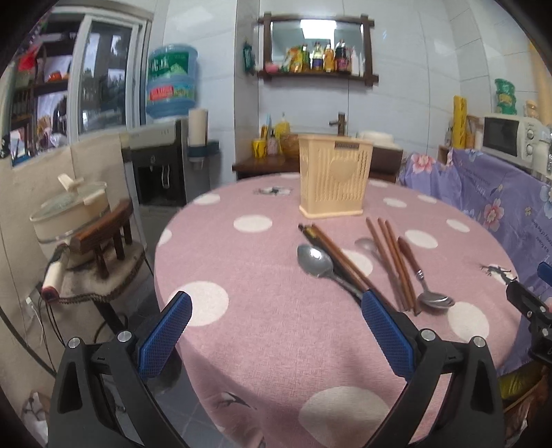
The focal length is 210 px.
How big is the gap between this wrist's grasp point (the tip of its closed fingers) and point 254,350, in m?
0.08

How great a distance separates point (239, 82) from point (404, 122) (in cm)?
105.7

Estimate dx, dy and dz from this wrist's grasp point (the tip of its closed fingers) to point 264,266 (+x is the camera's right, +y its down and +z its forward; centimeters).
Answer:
(-1.5, 1.1, 14.0)

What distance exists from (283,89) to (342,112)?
0.41 meters

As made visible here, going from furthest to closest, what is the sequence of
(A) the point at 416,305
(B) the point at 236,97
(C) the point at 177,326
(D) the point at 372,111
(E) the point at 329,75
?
(D) the point at 372,111 → (E) the point at 329,75 → (B) the point at 236,97 → (A) the point at 416,305 → (C) the point at 177,326

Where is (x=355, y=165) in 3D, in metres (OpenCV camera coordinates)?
(0.149, -0.125, 0.369)

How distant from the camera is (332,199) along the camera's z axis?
0.40m

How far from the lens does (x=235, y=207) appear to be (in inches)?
18.03

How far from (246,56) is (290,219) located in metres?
1.06

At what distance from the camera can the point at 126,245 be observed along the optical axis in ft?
1.63

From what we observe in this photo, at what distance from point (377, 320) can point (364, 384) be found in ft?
0.29

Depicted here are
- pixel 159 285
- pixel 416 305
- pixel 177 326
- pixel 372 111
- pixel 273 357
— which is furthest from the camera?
pixel 372 111

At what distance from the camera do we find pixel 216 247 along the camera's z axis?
12.25 inches

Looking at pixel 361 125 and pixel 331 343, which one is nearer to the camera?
pixel 331 343

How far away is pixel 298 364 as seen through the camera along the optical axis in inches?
5.81

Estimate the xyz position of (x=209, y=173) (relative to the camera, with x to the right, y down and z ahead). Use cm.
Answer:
(-37.4, -32.0, 110.6)

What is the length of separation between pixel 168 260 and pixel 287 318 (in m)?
0.19

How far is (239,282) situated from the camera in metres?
0.24

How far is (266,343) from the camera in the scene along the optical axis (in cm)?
16.8

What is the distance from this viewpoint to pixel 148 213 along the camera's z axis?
952mm

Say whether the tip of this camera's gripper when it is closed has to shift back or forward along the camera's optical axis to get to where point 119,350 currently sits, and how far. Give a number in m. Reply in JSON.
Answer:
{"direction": "back", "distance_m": 0.079}

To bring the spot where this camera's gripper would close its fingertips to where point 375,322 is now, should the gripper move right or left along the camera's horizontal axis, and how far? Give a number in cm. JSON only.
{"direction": "right", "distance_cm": 4.9}

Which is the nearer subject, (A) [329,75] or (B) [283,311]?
(B) [283,311]

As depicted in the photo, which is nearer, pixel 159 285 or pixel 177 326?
pixel 177 326

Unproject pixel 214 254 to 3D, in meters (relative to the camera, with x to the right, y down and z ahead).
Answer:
(-0.090, 0.034, 0.294)

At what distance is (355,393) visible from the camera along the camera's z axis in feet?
0.39

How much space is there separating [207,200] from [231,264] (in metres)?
0.28
